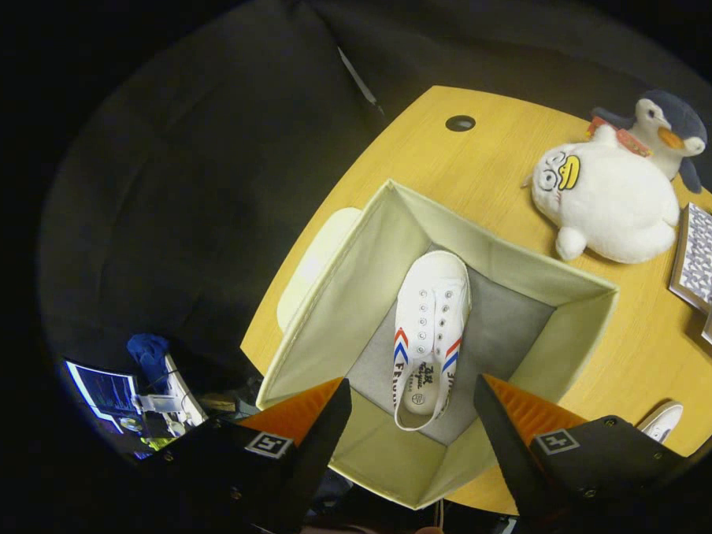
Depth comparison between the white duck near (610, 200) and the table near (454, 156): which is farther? table
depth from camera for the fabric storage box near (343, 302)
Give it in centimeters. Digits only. 23.0
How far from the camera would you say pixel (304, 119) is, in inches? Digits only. 25.1
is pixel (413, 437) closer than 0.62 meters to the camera Yes
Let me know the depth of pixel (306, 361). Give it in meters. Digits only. 0.229
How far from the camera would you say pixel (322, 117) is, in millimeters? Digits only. 663
